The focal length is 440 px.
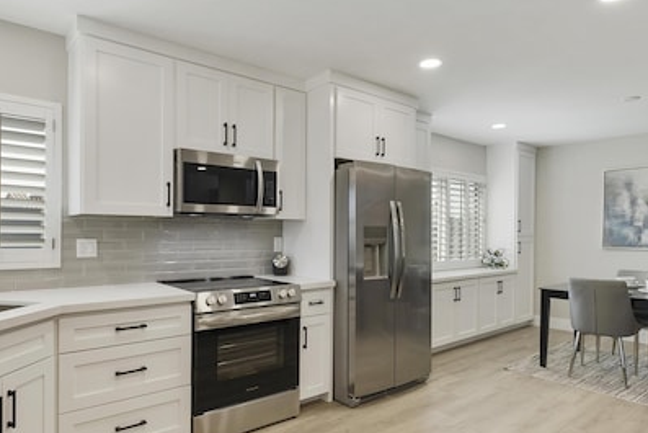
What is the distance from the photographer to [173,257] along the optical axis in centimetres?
311

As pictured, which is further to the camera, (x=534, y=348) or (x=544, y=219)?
(x=544, y=219)

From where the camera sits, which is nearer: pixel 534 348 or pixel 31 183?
pixel 31 183

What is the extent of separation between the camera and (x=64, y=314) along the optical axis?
2113 millimetres

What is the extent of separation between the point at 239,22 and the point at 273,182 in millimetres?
1088

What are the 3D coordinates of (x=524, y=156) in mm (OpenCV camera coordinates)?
(2677, -794, 5997)

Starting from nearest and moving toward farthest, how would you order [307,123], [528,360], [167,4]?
[167,4] → [307,123] → [528,360]

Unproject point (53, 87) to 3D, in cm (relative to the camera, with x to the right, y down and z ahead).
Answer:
(-169, -79, 271)

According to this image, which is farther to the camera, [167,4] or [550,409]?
[550,409]

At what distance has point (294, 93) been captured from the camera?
3512 millimetres

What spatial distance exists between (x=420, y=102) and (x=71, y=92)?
9.49ft

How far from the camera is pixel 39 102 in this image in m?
2.64

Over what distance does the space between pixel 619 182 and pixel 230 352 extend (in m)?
5.20

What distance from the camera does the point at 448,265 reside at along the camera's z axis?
5.42 meters

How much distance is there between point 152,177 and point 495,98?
10.1 feet

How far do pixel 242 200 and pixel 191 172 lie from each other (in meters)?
0.40

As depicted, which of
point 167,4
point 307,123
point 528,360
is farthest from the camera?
point 528,360

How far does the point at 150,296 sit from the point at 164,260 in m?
0.72

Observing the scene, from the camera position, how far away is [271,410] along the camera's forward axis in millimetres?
2823

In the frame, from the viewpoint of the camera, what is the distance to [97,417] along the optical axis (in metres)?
2.20

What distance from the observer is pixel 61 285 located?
2.66 meters

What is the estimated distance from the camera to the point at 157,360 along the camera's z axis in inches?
94.5

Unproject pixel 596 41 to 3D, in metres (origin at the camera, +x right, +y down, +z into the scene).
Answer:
(1.74, -1.11, 2.91)
